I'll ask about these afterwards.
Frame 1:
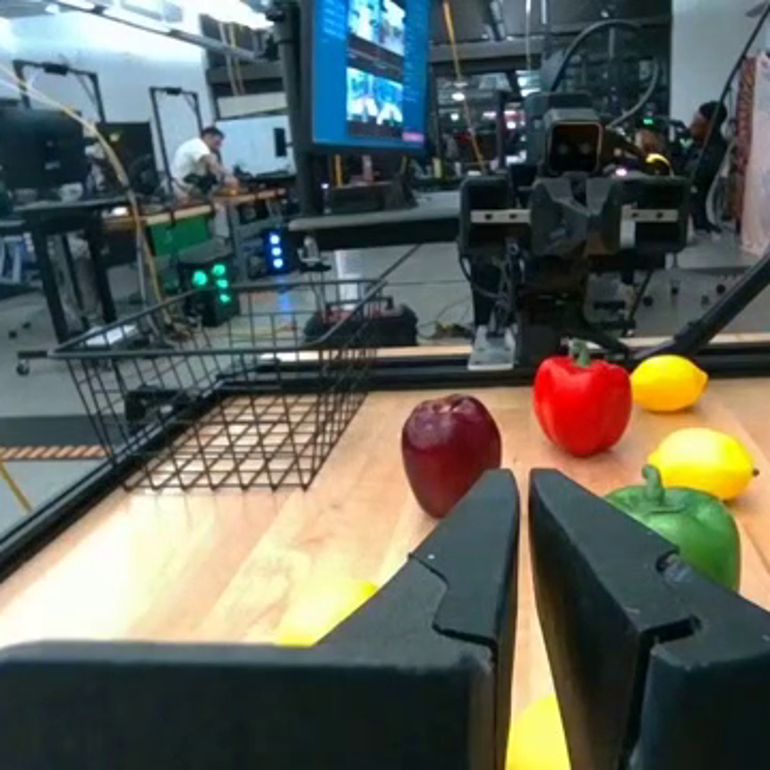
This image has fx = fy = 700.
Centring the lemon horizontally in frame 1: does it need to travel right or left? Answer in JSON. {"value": "left"}
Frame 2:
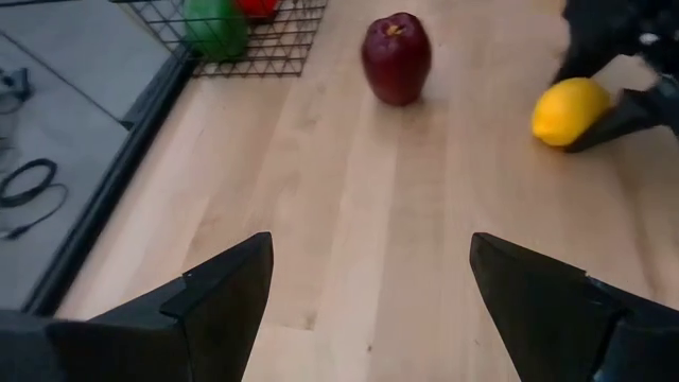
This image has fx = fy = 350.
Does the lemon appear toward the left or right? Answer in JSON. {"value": "right"}
